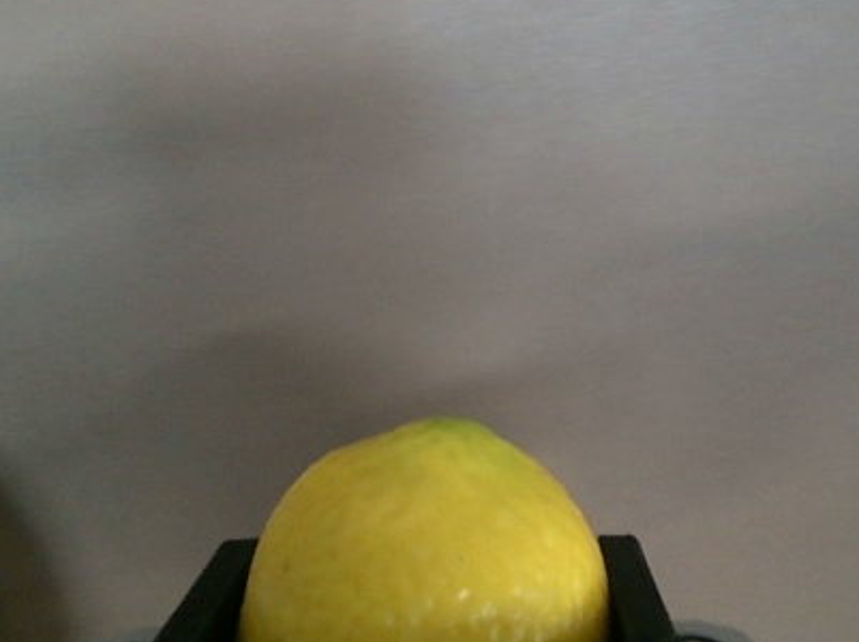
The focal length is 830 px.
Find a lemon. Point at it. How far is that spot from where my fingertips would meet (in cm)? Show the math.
Where the fingertips would meet: pixel (430, 566), depth ≈ 16.4 cm
Lemon: pixel (425, 613), depth ≈ 11.3 cm
Forward = object depth − fingertip depth = 11.3 − 16.4 = -5.1 cm
Right of the fingertips ≈ 0.3 cm
Down from the fingertips ≈ -1.2 cm
Straight-line distance = √(forward² + right² + down²) = √((-5.1)² + 0.3² + (-1.2)²) = 5.2 cm
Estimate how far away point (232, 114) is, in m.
0.23
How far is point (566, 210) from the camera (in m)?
0.24
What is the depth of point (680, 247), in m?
0.24
